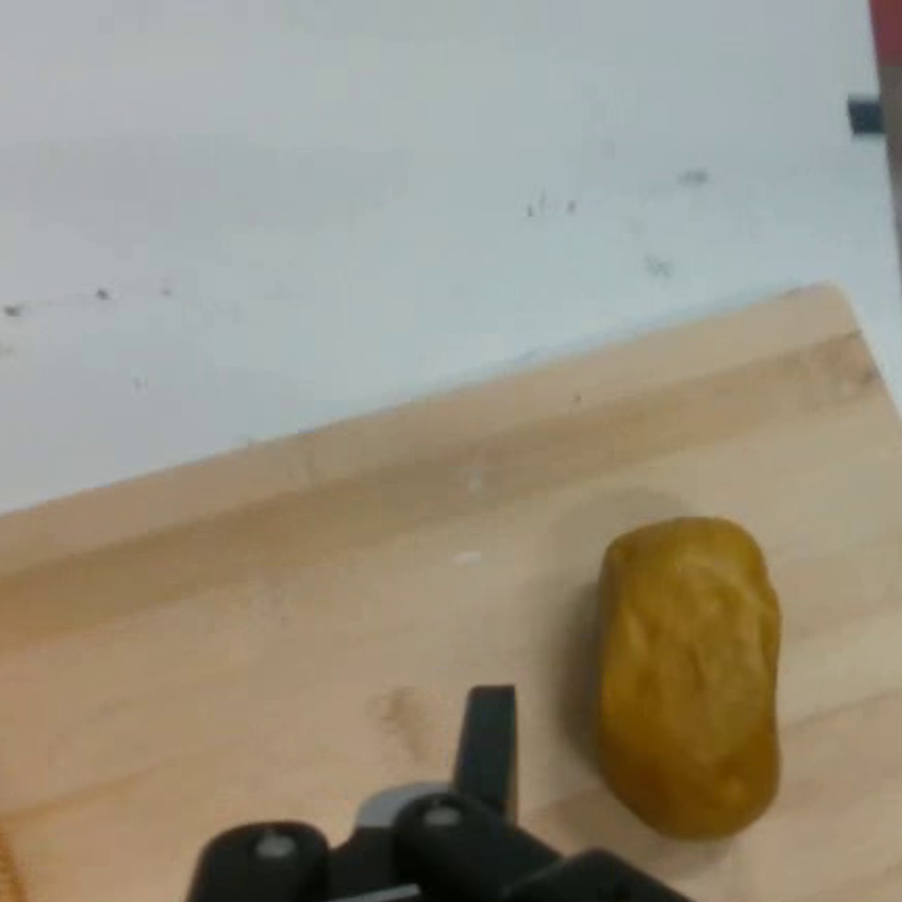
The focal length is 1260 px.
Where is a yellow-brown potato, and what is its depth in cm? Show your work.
Location: (690, 609)
Edges: (687, 836), (691, 519)
Apparent span = sqrt((691 - 687)**2 + (836 - 519)**2) = 317 px
Actual span ~ 8.8 cm
Depth = focal length * actual span / apparent span = 1260 * 8.8 / 317 = 35.0 cm
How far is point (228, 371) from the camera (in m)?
0.43
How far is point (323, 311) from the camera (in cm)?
43.7
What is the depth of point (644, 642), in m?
0.35
